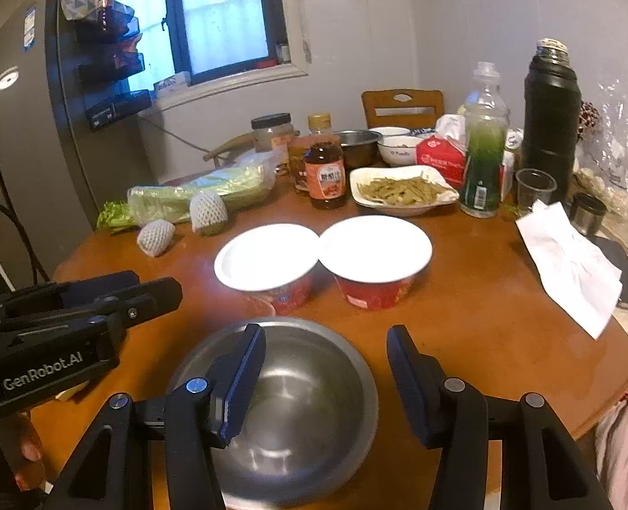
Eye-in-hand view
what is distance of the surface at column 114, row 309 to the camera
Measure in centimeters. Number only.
9.9
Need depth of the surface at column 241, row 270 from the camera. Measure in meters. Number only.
0.283
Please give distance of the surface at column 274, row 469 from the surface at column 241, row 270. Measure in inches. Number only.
7.6
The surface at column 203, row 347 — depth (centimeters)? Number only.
20.0
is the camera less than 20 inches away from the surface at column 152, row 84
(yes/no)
No
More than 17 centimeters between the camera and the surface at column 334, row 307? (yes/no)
Yes
